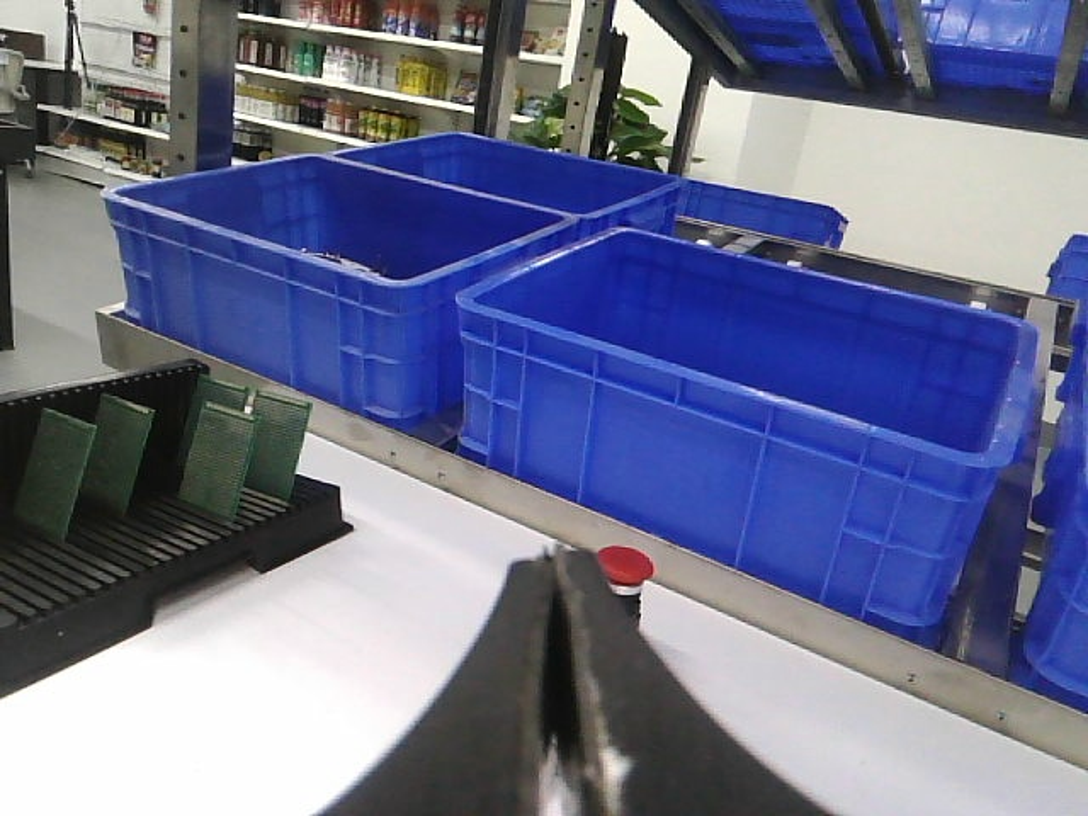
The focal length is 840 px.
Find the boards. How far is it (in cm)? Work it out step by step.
Location: (223, 456)
Edge pixels: (205, 509), (230, 408)
Apparent size = sqrt((230 - 205)^2 + (509 - 408)^2) = 104 px
Real size: about 7.4 cm
Distance = focal length * real size / apparent size = 840 * 7.4 / 104 = 59.8 cm
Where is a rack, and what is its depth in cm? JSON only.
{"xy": [104, 587], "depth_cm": 50.1}
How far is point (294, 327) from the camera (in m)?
0.812
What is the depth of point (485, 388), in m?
0.713
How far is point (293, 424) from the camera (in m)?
0.634
